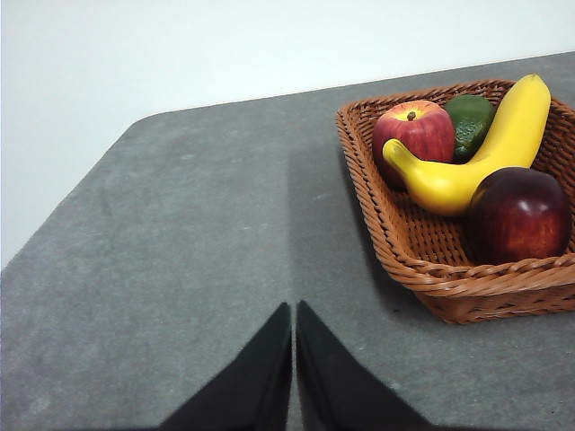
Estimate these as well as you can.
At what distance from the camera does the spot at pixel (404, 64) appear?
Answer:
Depth: 68 cm.
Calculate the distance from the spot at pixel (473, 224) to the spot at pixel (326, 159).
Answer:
Roughly 23 cm.
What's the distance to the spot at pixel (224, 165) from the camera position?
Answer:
49 cm, roughly.
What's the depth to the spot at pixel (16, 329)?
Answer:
The camera is 30 cm from the spot at pixel (16, 329).
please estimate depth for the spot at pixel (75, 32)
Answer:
63 cm or so.
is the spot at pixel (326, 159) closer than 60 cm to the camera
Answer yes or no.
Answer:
Yes.
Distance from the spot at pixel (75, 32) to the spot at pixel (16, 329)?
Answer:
Looks like 51 cm.
